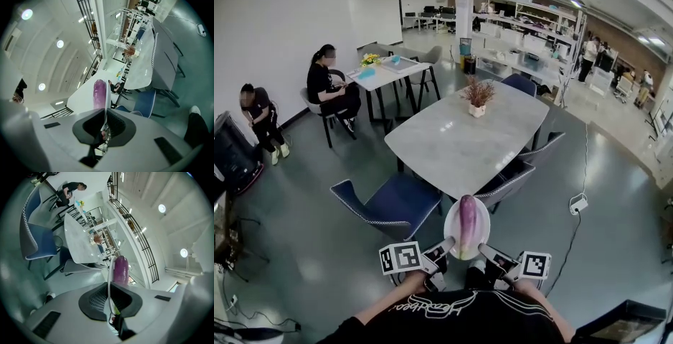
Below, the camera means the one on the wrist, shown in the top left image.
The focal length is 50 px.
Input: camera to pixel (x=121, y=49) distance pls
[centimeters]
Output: 701.0 cm
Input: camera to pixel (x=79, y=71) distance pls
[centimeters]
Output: 683.9 cm
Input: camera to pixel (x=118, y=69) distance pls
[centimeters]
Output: 609.7 cm
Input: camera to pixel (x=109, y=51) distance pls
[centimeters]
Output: 520.4 cm
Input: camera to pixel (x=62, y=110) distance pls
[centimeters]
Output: 320.0 cm
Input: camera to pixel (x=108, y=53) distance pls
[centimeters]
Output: 528.9 cm
